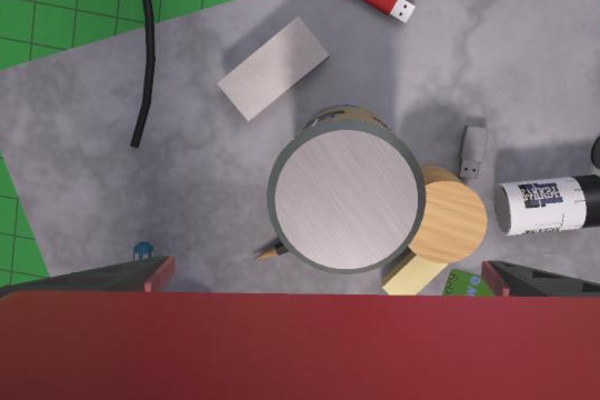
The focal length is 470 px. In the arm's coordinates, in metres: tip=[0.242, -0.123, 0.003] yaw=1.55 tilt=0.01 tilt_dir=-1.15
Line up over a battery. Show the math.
Battery: at (552, 205)
Where the gripper would land: (330, 241)
Gap right in the image ~ 0.131 m
Gap up in the image ~ -0.007 m (as if seen from straight overhead; perspective puts the point's pixel above the landing spot)
Image right, in the arm's axes = (cos(yaw), sin(yaw)) = (cos(1.55), sin(1.55)) = (0.021, 1.000)
Image up, in the arm's axes = (-sin(yaw), cos(yaw)) = (-1.000, 0.021)
Move = gap right * image right + gap up * image up = 0.131 * (0.021, 1.000) + (-0.007) * (-1.000, 0.021) = (0.010, 0.131) m
Target = tip + move = (0.242, -0.123) + (0.010, 0.131) = (0.252, 0.008) m
Distance to move = sqrt(0.010**2 + 0.131**2) = 0.131 m
Already lined up (within 0.02 m)? 0.131 >= 0.02, so no
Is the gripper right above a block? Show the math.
Block: at (273, 69)
Where the gripper would land: (330, 241)
Gap right in the image ~ -0.037 m
Gap up in the image ~ 0.070 m
Image right, in the arm's axes = (cos(yaw), sin(yaw)) = (cos(1.55), sin(1.55)) = (0.021, 1.000)
Image up, in the arm's axes = (-sin(yaw), cos(yaw)) = (-1.000, 0.021)
Move = gap right * image right + gap up * image up = -0.037 * (0.021, 1.000) + 0.070 * (-1.000, 0.021) = (-0.071, -0.036) m
Target = tip + move = (0.242, -0.123) + (-0.071, -0.036) = (0.171, -0.159) m
Distance to move = sqrt((-0.071)**2 + (-0.036)**2) = 0.080 m
Lined up (within 0.02 m)? 0.080 >= 0.02, so no
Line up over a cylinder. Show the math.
Cylinder: at (448, 219)
Where the gripper would land: (330, 241)
Gap right in the image ~ 0.065 m
Gap up in the image ~ -0.013 m (as if seen from straight overhead; perspective puts the point's pixel above the landing spot)
Image right, in the arm's axes = (cos(yaw), sin(yaw)) = (cos(1.55), sin(1.55)) = (0.021, 1.000)
Image up, in the arm's axes = (-sin(yaw), cos(yaw)) = (-1.000, 0.021)
Move = gap right * image right + gap up * image up = 0.065 * (0.021, 1.000) + (-0.013) * (-1.000, 0.021) = (0.014, 0.065) m
Target = tip + move = (0.242, -0.123) + (0.014, 0.065) = (0.256, -0.058) m
Distance to move = sqrt(0.014**2 + 0.065**2) = 0.066 m
Already lined up (within 0.02 m)? 0.066 >= 0.02, so no
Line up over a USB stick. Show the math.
USB stick: at (472, 150)
Where the gripper would land: (330, 241)
Gap right in the image ~ 0.089 m
Gap up in the image ~ 0.022 m
Image right, in the arm's axes = (cos(yaw), sin(yaw)) = (cos(1.55), sin(1.55)) = (0.021, 1.000)
Image up, in the arm's axes = (-sin(yaw), cos(yaw)) = (-1.000, 0.021)
Move = gap right * image right + gap up * image up = 0.089 * (0.021, 1.000) + 0.022 * (-1.000, 0.021) = (-0.020, 0.089) m
Target = tip + move = (0.242, -0.123) + (-0.020, 0.089) = (0.222, -0.034) m
Distance to move = sqrt((-0.020)**2 + 0.089**2) = 0.091 m
Already lined up (within 0.02 m)? 0.091 >= 0.02, so no
